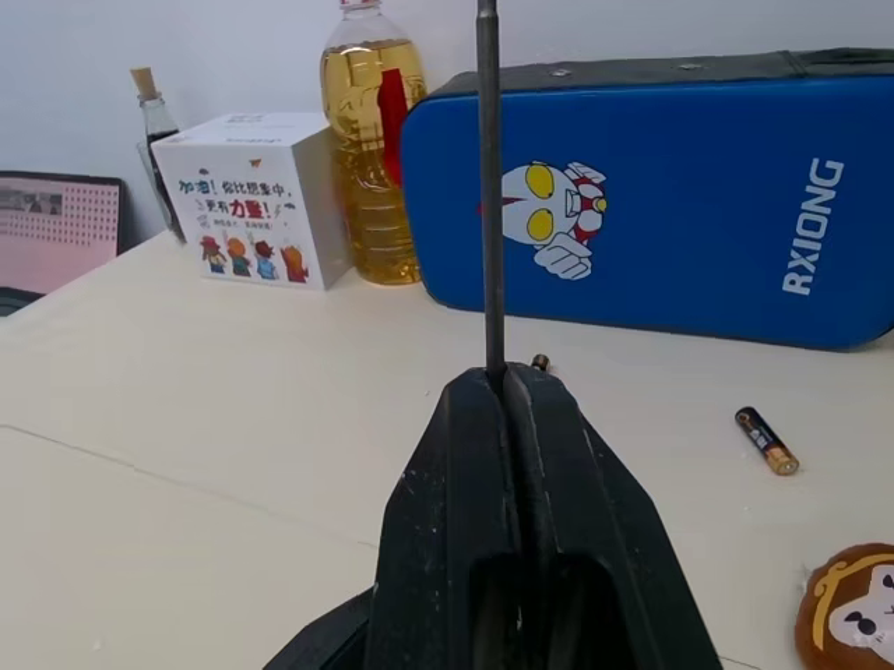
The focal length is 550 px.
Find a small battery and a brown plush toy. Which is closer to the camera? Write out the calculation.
Small battery: pixel (784, 464), depth: about 32.3 cm
Brown plush toy: pixel (845, 617), depth: about 23.4 cm
Compare the depths: 23.4 < 32.3
Answer: brown plush toy
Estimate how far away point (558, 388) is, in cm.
8.3
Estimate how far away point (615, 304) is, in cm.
45.5
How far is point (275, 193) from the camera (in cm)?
53.7
